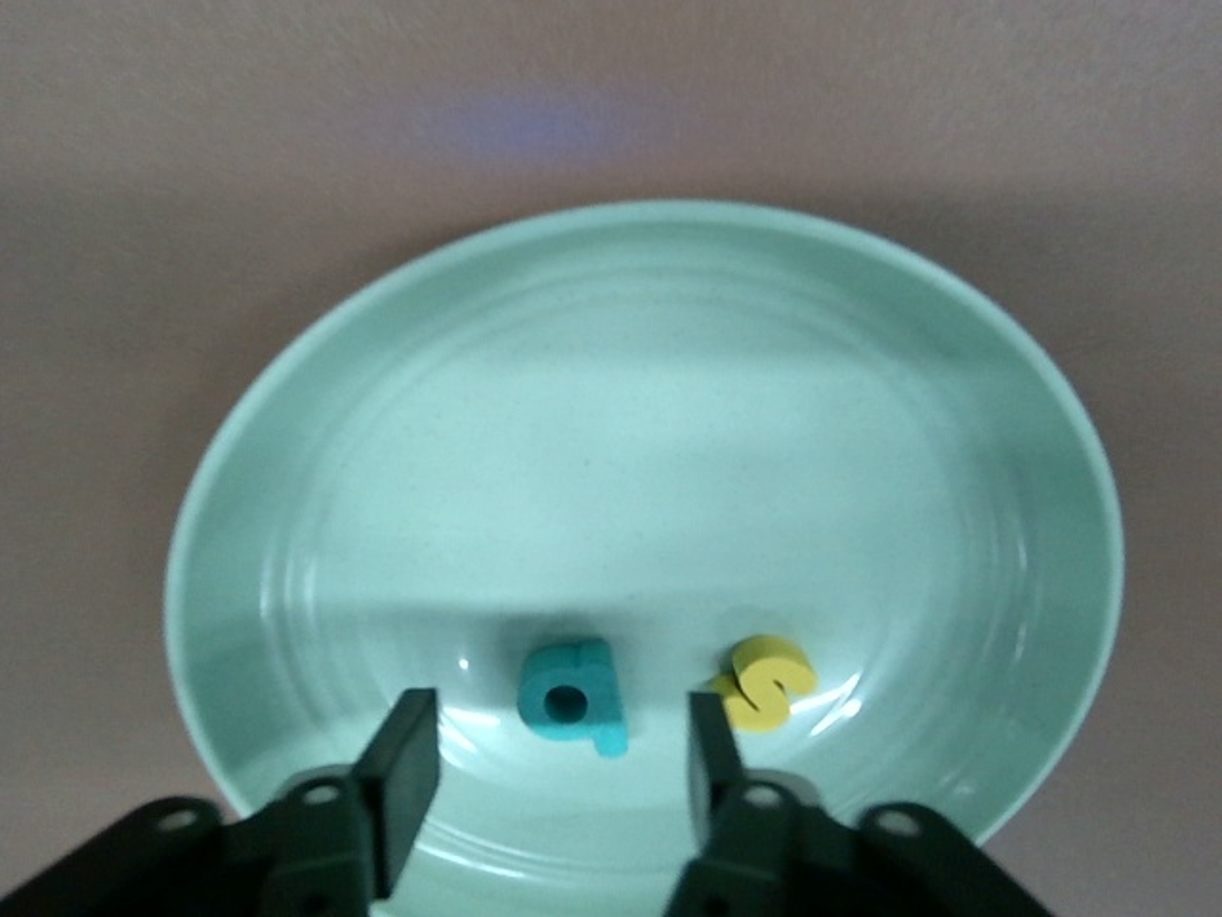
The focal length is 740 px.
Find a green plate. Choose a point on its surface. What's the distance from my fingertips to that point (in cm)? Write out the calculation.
Where the fingertips would meet: pixel (567, 730), depth ≈ 16.4 cm
Green plate: pixel (673, 430), depth ≈ 15.8 cm
Ahead = object depth − fingertip depth = 15.8 − 16.4 = -0.6 cm
Right of the fingertips ≈ 2.3 cm
Down from the fingertips ≈ -6.6 cm
Straight-line distance = √(ahead² + right² + down²) = √((-0.6)² + 2.3² + (-6.6)²) = 7.0 cm
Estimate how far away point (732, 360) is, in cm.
15.1
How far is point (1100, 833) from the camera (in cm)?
22.4
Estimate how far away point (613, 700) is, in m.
0.18
